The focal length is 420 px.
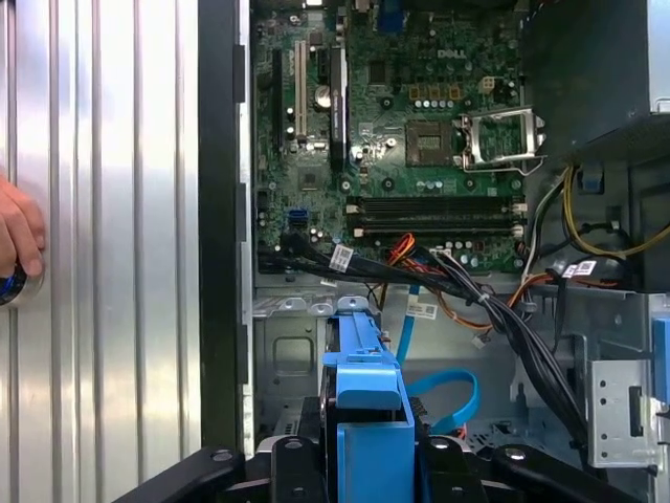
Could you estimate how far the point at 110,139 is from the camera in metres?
0.394

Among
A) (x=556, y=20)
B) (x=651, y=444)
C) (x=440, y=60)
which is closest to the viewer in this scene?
(x=651, y=444)

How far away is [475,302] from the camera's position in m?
0.324

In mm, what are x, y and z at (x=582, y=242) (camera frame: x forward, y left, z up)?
(352, -214, 12)

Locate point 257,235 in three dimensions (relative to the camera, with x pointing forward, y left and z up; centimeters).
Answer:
(37.6, 6.8, 1.9)

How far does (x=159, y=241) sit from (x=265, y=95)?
0.553 ft

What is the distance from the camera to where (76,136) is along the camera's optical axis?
39.3 cm

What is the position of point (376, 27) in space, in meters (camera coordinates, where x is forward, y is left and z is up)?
(0.383, -0.041, 0.212)

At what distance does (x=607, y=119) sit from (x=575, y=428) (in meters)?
0.205

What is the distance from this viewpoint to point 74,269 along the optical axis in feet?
1.288

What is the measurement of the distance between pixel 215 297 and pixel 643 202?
39.1 centimetres

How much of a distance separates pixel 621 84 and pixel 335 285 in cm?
24.2

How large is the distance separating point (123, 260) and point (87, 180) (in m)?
0.083

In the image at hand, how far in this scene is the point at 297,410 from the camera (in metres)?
0.388

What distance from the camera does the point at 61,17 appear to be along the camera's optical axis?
1.300ft

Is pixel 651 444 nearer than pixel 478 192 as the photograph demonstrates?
Yes

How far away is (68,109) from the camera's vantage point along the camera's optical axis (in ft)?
1.290

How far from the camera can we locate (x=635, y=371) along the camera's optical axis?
0.769 feet

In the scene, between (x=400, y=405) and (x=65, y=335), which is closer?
(x=400, y=405)

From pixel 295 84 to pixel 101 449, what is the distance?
1.266 ft

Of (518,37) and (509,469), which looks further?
(518,37)

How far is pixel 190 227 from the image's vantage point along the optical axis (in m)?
0.395

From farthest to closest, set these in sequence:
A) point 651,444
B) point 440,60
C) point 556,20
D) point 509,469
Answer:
point 440,60 > point 556,20 > point 651,444 > point 509,469
